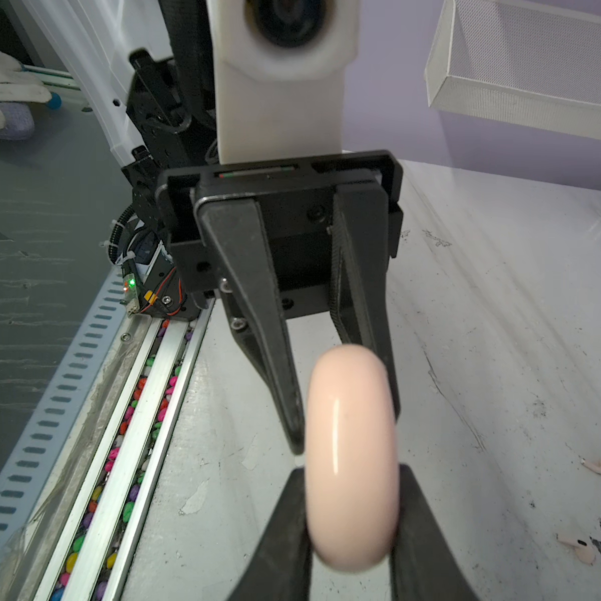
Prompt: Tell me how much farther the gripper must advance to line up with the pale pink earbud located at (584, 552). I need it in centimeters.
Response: 12.2

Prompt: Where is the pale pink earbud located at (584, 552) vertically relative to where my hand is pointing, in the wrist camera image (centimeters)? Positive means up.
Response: -25.8

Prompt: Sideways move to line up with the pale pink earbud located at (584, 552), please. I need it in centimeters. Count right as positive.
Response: 22.4

